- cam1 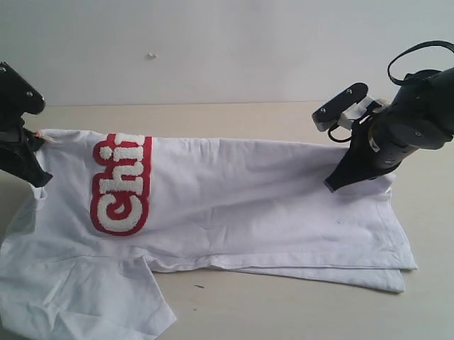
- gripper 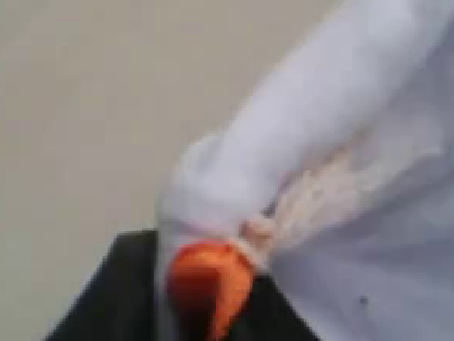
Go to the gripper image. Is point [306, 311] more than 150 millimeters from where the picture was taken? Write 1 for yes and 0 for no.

1

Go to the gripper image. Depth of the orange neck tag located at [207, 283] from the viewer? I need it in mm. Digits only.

94

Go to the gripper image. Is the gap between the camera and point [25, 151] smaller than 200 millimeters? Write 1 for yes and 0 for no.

0

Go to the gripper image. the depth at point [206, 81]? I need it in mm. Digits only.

272

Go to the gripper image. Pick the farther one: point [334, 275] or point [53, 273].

point [53, 273]

